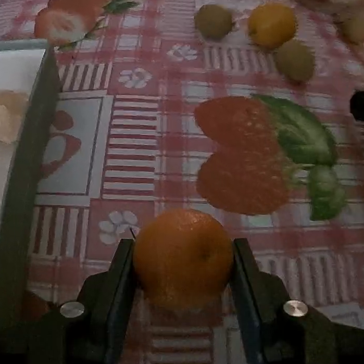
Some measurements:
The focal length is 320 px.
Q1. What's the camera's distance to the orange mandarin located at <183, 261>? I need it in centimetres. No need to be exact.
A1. Around 10 cm

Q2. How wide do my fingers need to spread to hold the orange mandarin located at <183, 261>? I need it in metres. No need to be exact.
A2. Around 0.03 m

